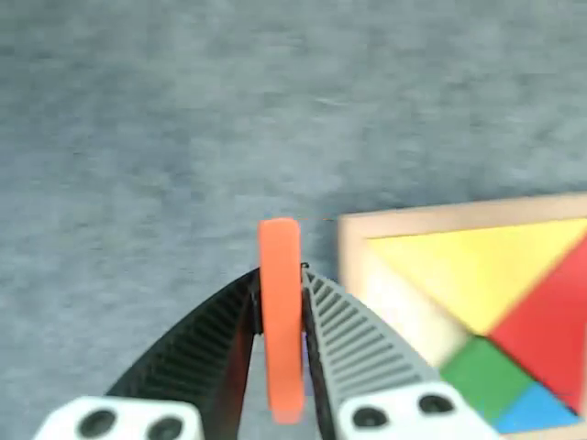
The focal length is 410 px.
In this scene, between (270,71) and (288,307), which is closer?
(288,307)

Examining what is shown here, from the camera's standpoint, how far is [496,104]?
0.17 meters

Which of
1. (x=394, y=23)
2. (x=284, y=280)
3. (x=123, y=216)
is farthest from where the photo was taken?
(x=123, y=216)

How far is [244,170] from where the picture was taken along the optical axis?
177mm

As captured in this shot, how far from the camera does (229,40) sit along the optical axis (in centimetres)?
16.6

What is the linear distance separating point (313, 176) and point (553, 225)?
10.0 centimetres

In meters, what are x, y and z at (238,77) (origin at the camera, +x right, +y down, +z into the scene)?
(-0.022, -0.058, 0.168)

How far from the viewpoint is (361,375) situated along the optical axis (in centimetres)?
8.4

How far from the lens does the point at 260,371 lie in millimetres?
198

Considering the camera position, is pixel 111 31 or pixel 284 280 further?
pixel 111 31

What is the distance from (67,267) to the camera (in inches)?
7.44

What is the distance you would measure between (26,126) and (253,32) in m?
0.10

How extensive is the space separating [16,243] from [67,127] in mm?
59

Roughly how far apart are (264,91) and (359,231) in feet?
0.23

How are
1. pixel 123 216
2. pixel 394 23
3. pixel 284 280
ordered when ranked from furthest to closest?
pixel 123 216 → pixel 394 23 → pixel 284 280

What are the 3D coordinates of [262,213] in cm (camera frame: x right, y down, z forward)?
(-1.3, -0.3, 18.0)

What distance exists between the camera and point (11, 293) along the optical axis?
193 millimetres

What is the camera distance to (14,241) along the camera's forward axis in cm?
18.7

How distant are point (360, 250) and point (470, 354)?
6.8 cm

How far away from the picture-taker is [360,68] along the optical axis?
16.6 centimetres

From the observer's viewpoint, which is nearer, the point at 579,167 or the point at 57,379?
the point at 579,167

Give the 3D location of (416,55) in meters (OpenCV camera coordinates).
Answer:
(0.049, -0.065, 0.165)

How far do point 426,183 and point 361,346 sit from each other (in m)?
0.10
